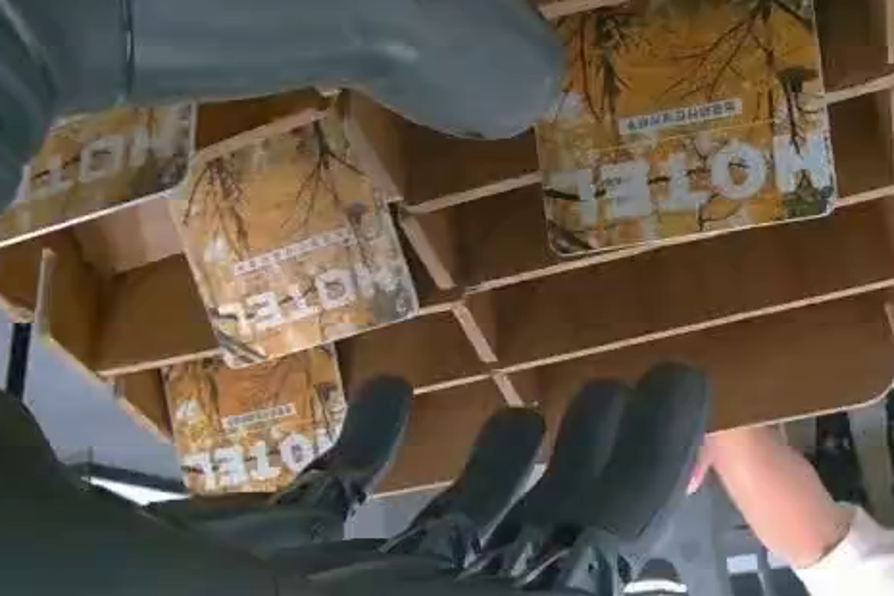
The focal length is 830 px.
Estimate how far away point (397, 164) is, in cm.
17.0
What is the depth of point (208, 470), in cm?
22.6
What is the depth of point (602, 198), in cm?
15.7
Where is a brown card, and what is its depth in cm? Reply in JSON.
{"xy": [681, 133], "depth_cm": 15.4}
